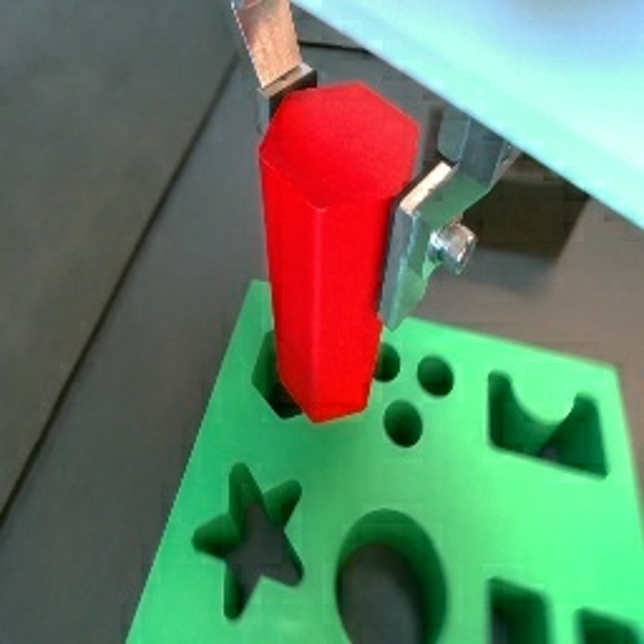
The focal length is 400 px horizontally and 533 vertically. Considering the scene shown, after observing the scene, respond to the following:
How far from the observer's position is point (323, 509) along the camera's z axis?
0.200 meters

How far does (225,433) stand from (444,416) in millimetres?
123

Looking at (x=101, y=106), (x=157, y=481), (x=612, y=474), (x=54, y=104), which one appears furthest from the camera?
(x=101, y=106)

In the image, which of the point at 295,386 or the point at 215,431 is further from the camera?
the point at 215,431

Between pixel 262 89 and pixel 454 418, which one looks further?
pixel 454 418

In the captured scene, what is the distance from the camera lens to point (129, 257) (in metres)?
0.352

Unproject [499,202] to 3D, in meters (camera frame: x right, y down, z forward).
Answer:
(0.150, -0.075, 0.318)

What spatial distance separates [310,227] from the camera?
0.112 metres

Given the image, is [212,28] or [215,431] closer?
[215,431]

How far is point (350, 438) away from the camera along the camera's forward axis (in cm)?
21.7

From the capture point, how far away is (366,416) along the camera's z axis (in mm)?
223

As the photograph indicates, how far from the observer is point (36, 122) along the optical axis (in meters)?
0.301

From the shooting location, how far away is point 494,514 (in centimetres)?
19.7

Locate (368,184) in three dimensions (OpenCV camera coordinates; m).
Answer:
(0.015, -0.029, 0.111)

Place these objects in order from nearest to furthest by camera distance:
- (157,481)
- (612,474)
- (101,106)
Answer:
(612,474), (157,481), (101,106)

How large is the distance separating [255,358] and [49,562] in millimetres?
156

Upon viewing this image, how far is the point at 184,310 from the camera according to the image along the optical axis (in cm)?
32.3

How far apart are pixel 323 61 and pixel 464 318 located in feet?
1.089

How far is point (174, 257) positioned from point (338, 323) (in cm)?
25.4

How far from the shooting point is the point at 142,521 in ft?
0.811

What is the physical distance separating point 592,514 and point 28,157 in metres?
0.404

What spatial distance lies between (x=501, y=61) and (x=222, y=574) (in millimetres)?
188

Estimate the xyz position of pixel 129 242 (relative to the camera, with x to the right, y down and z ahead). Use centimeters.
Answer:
(-16.7, -5.6, 35.5)
